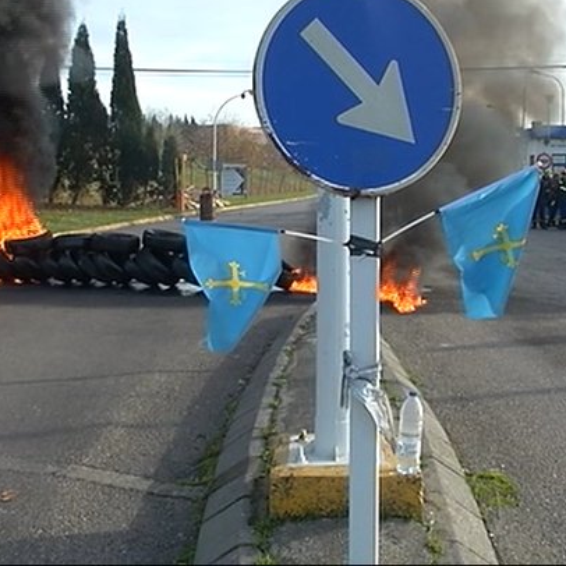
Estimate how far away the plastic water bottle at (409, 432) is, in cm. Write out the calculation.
Edge pixels: (411, 391), (407, 474)
True size ≈ 31.4 cm
Size in the image = √((411 - 407)² + (474 - 391)²) = 83 px
Focal length ≈ 980 px
Depth = focal length · true size / size in the image = 980 · 31.4 / 83 = 370.7 cm
